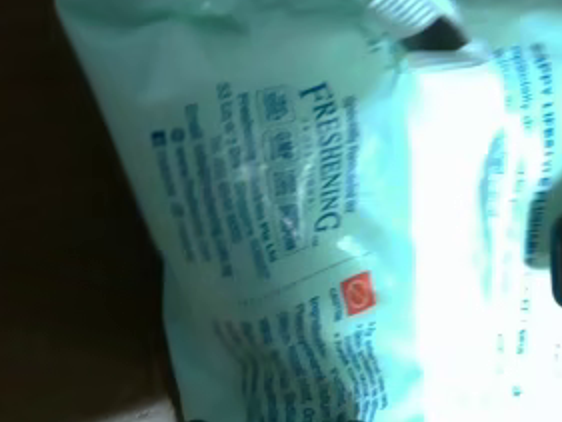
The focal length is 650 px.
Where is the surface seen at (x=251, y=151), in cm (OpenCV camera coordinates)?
(-0.4, -0.7, 8.0)

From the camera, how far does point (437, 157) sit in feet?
0.286

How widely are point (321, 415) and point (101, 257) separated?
40 mm

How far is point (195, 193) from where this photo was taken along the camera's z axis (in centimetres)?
8.1

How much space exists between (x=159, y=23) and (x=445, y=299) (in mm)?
55

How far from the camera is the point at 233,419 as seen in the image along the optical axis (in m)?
0.093

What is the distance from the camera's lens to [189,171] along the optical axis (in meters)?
0.080

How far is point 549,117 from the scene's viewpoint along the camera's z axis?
0.091 meters

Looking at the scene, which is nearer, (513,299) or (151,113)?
(151,113)

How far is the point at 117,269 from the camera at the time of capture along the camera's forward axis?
0.321ft

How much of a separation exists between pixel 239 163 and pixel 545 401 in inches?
2.71

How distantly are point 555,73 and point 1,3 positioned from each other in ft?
0.246

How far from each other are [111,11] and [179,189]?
0.077ft

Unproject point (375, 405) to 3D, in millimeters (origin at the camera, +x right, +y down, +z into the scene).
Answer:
(13, 28, 92)

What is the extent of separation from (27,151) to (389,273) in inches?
2.07

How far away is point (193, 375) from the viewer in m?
0.094

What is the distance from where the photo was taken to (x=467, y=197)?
9.2cm

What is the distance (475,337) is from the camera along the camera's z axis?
9.9 cm

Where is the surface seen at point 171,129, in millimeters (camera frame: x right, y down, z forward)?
(-13, -10, 79)

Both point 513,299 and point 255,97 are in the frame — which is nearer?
point 255,97
